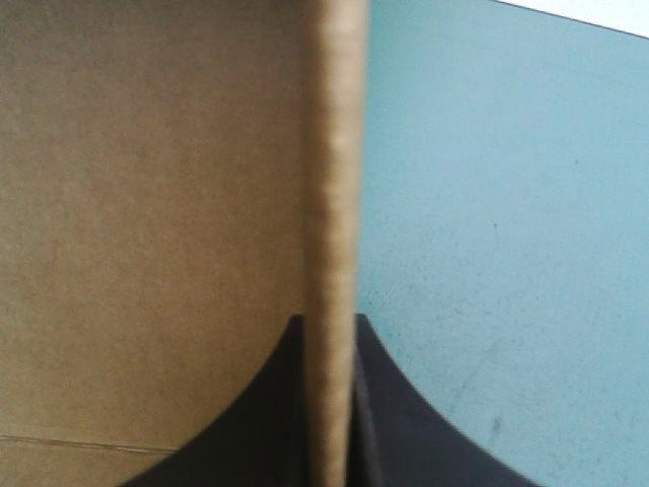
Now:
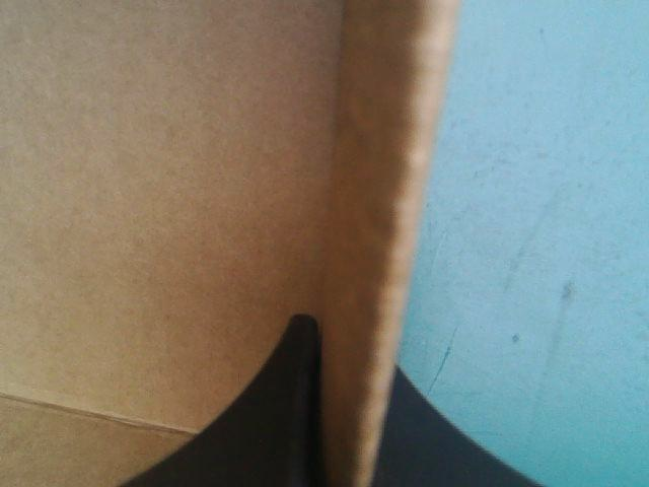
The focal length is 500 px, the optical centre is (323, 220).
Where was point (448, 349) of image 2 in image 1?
hidden
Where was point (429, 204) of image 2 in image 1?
[399, 333]
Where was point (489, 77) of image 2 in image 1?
[454, 250]
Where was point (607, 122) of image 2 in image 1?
[538, 297]
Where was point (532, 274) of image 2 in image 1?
[471, 404]
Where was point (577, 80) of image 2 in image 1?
[518, 263]
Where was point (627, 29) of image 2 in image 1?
[557, 235]
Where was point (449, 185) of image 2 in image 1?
[416, 322]
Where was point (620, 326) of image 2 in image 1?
[536, 461]
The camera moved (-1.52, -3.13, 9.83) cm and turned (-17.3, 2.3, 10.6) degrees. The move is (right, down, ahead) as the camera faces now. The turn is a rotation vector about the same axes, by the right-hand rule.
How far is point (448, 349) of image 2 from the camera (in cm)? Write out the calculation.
Match in image 1: hidden, so can't triangulate
Depth by eye ≈ 27.9 cm
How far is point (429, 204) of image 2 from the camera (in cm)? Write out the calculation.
Match in image 1: (399, 333)
Lens distortion: small
Corrected for the turn = (399, 333) rotated by (17.3, -2.3, -10.6) degrees = (383, 167)
Disparity in x = 383 - 429 = -46 px
Pixels from centre = 383 - 323 = 60 px
Depth = (focal length * move right - pixels from centre * move ahead) / disparity = (500 * (-1.52) - 60 * 9.83) / (-46) = (-760 - 589.8) / (-46) = -1349.8 / (-46) = 29.3 cm
